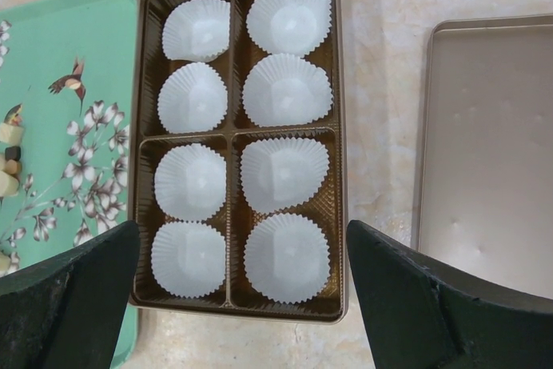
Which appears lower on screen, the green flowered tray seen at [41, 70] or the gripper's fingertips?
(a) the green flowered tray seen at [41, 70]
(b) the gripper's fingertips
b
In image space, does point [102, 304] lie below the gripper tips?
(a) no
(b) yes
b
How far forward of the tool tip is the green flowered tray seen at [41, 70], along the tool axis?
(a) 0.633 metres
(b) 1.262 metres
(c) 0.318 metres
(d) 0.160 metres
c
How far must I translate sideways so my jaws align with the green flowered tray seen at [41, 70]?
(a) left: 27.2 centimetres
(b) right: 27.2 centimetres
a
